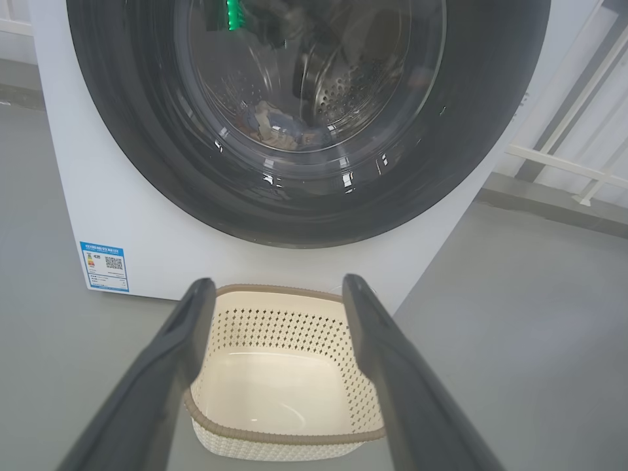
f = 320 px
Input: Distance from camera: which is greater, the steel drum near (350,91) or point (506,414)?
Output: point (506,414)
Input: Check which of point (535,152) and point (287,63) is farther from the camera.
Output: point (535,152)
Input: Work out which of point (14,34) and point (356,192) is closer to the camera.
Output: point (356,192)
